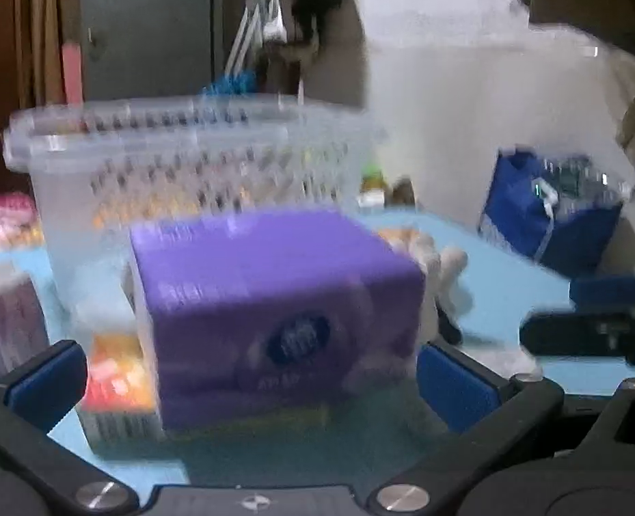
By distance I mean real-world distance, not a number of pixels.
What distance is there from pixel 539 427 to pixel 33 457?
8.8cm

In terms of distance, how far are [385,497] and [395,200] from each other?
1.271 meters

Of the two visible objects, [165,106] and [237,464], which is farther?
[165,106]

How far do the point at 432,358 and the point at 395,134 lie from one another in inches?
50.80

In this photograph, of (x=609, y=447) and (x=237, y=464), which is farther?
(x=237, y=464)

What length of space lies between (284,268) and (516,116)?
0.919m

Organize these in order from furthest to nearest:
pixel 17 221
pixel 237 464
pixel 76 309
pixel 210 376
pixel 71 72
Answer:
pixel 71 72
pixel 17 221
pixel 76 309
pixel 237 464
pixel 210 376

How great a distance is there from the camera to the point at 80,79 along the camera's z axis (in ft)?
7.856

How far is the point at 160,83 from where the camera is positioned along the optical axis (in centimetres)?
262.7

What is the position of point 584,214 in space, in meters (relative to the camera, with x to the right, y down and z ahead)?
(0.434, -0.063, 0.745)

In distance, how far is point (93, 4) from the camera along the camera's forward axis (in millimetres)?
2268

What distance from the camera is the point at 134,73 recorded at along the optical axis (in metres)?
2.530

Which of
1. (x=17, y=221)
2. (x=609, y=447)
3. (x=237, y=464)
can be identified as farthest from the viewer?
(x=17, y=221)

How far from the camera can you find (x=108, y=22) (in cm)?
234.8

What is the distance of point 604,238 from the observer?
78.1 cm

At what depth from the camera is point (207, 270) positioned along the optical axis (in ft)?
0.686

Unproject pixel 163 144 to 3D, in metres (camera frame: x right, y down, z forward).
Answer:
(-0.092, -0.068, 0.292)

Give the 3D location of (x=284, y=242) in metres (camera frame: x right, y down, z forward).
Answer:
(-0.015, -0.007, 0.236)

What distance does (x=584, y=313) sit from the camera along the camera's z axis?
0.178 metres

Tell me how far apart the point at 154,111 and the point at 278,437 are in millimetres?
338

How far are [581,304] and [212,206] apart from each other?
248 millimetres

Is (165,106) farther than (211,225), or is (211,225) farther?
(165,106)

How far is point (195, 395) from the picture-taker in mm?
200
